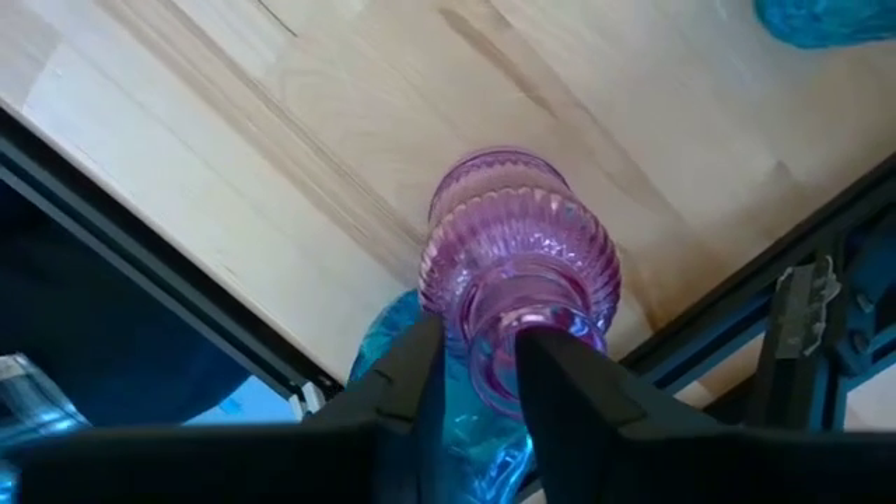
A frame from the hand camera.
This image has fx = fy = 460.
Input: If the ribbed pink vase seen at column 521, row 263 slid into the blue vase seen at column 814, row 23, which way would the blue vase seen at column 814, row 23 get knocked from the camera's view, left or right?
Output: right
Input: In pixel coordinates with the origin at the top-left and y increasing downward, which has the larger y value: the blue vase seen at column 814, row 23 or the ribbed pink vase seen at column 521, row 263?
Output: the ribbed pink vase
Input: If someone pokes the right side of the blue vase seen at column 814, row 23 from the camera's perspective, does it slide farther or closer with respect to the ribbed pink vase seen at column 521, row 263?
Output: closer
